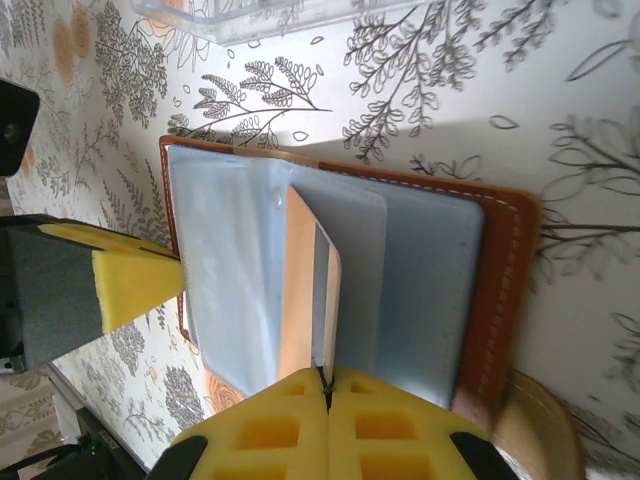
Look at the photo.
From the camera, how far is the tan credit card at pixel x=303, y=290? 11.1 centimetres
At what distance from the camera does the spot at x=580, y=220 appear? 7.5 centimetres
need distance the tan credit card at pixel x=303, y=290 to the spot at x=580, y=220 6.9 centimetres
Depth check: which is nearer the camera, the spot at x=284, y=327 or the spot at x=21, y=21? the spot at x=284, y=327
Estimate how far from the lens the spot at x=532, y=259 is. 8.1 centimetres
